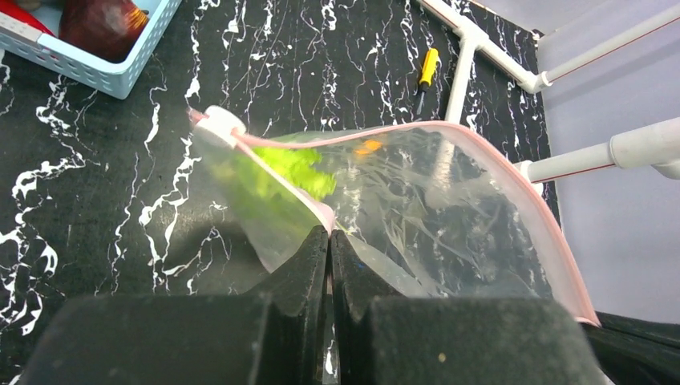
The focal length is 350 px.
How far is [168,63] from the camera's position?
41.0 cm

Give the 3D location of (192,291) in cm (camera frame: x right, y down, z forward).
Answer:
(-15.2, 10.3, 37.0)

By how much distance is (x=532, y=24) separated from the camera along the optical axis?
80.3 centimetres

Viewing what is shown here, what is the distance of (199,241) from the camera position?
384 millimetres

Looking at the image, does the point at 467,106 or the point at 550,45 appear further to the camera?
the point at 550,45

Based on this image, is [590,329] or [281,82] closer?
[590,329]

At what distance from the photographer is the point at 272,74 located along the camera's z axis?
0.471 meters

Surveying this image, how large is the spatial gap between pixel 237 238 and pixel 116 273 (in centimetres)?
12.4

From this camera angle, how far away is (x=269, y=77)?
0.468 m

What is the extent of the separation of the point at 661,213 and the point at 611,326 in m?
0.624

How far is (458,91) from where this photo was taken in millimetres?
610

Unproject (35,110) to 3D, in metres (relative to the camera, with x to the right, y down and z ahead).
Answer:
(-0.296, -0.085, 0.339)

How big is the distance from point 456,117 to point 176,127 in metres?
0.439

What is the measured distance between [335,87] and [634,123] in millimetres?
595

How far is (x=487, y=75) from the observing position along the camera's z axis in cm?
69.9

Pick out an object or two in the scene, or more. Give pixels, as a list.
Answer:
- zipper [467, 131]

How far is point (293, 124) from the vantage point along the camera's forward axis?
47.0cm

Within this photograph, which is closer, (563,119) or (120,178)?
(120,178)
